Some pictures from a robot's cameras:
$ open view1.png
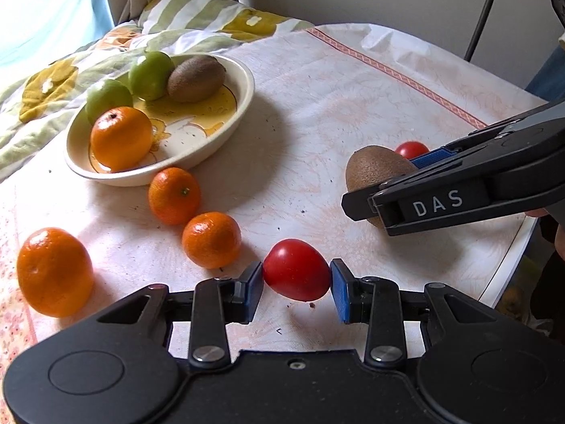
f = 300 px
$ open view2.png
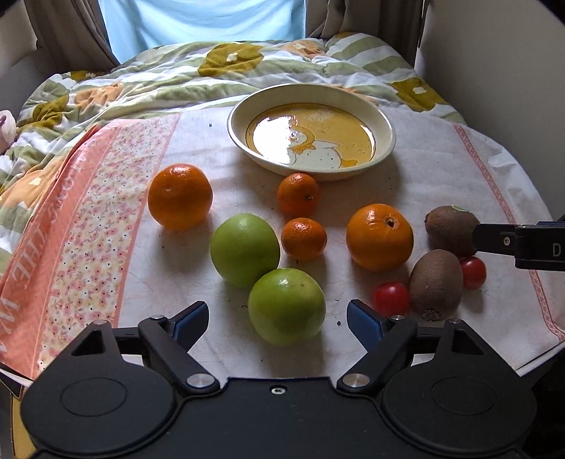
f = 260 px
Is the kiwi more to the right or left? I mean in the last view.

Right

